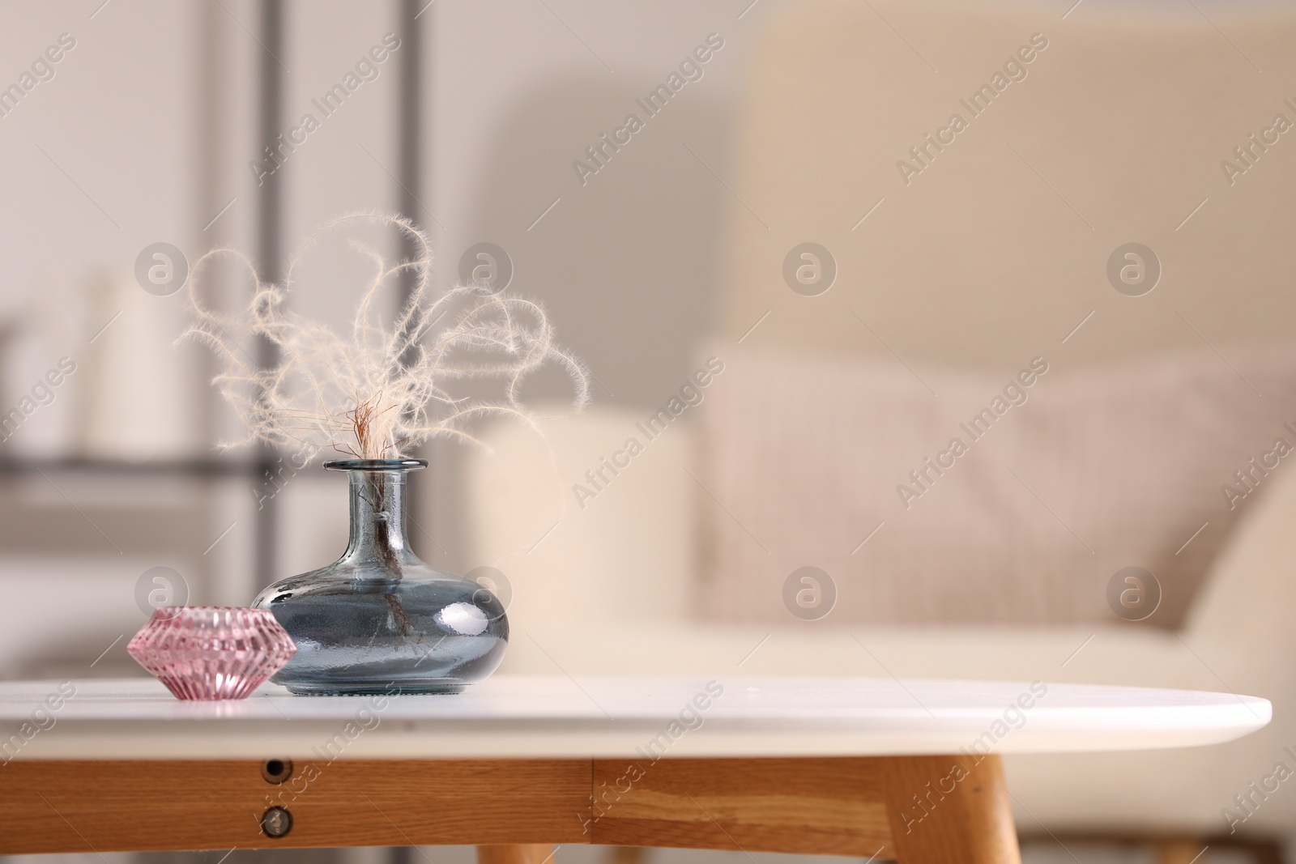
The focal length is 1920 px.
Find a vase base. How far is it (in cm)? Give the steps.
Position in the image: (376, 689)
Endpoints: (284, 686), (466, 686)
Span in the image = 466 - 284 = 182 px
True span: about 10.2 cm
Distance from the camera = focal length * true span / span in the image = 1920 * 10.2 / 182 = 107.6 cm
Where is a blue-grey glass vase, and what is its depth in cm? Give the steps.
Position in the image: (385, 606)
Endpoints: (326, 464), (440, 692)
Span in the image = sqrt((440 - 326)^2 + (692 - 464)^2) = 255 px
True span: about 14.4 cm
Distance from the camera = focal length * true span / span in the image = 1920 * 14.4 / 255 = 108.4 cm
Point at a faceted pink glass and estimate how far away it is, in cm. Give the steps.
Position in the image: (211, 650)
Endpoints: (126, 649), (296, 650)
Span in the image = sqrt((296 - 126)^2 + (650 - 649)^2) = 170 px
True span: about 9.4 cm
Distance from the camera = focal length * true span / span in the image = 1920 * 9.4 / 170 = 106.2 cm
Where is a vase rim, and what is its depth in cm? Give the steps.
Position in the image: (375, 464)
Endpoints: (324, 466), (427, 464)
Span in the image = sqrt((427 - 324)^2 + (466 - 464)^2) = 103 px
True span: about 6.1 cm
Distance from the camera = focal length * true span / span in the image = 1920 * 6.1 / 103 = 113.7 cm
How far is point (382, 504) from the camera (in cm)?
113.5
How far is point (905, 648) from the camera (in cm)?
159.7
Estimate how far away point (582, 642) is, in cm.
163.5
